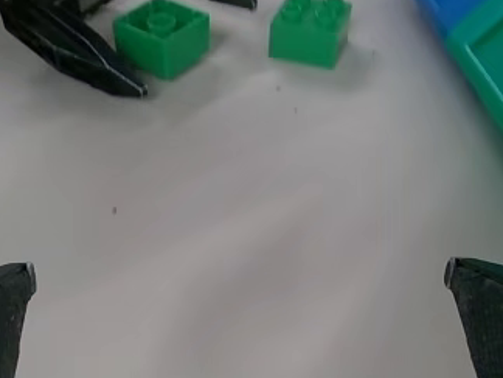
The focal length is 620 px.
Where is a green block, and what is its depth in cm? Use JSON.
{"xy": [163, 36], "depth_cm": 27.5}
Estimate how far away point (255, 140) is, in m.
0.258
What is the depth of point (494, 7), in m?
0.242
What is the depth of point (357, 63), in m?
0.296
